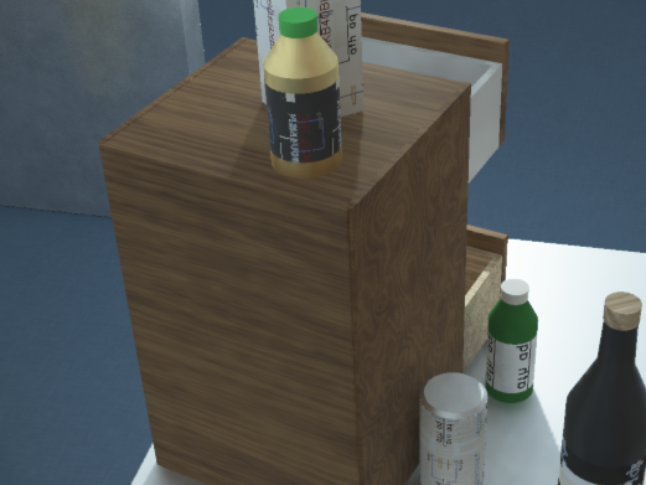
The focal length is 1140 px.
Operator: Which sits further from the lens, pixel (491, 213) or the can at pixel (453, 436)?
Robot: pixel (491, 213)
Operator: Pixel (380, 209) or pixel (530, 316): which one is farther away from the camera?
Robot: pixel (530, 316)
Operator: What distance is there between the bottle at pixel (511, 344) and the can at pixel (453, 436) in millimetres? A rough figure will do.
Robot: 164mm
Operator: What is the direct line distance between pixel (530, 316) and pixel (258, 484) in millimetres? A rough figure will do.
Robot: 338mm
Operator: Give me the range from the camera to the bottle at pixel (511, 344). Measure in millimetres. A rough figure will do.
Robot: 1222mm
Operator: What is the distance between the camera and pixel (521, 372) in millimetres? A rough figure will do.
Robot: 1246mm
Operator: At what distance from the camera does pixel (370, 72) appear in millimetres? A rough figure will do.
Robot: 1084mm
